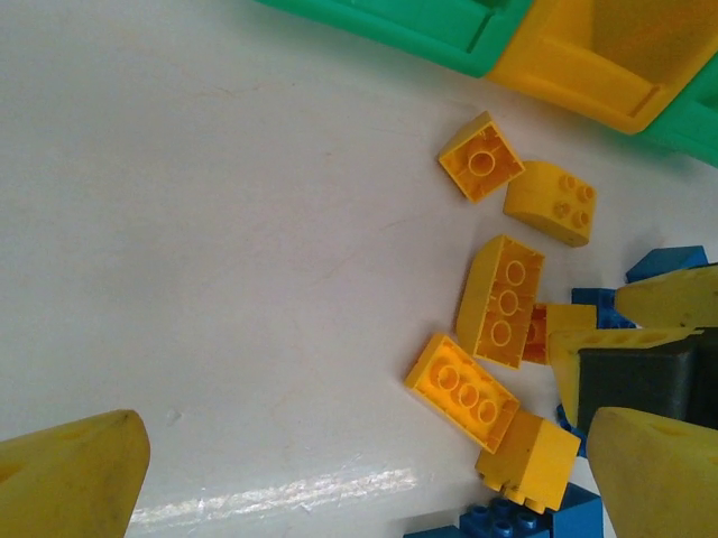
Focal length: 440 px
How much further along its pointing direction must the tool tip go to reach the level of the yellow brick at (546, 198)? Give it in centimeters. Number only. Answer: 17.1
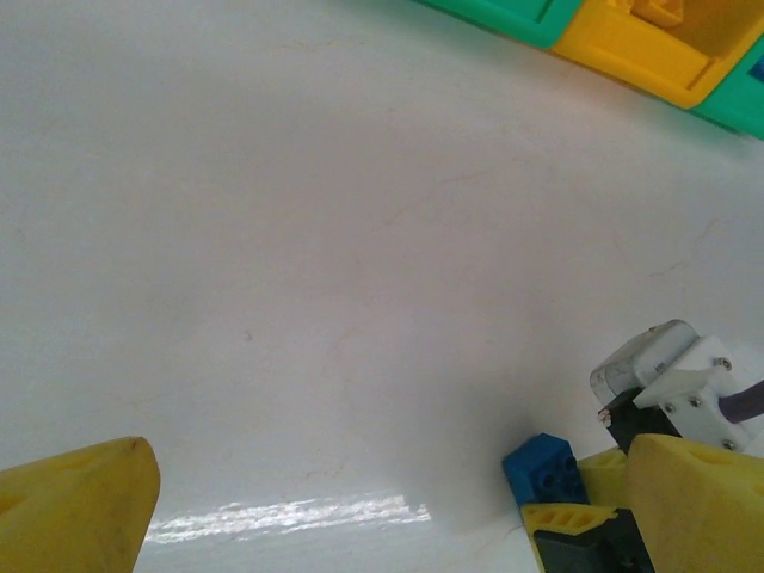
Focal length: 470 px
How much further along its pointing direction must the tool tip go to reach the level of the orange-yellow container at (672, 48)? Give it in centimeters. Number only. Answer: 22.2
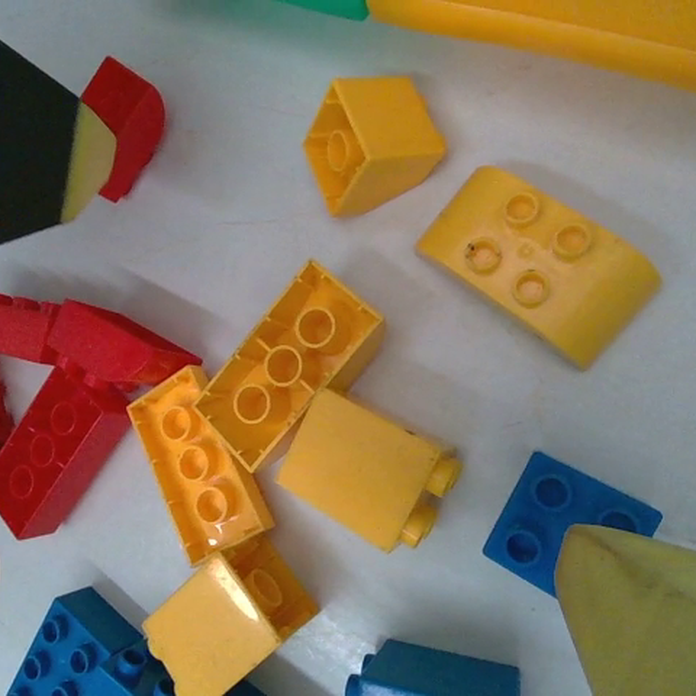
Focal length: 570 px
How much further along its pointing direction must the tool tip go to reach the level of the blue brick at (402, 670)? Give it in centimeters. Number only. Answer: 3.1
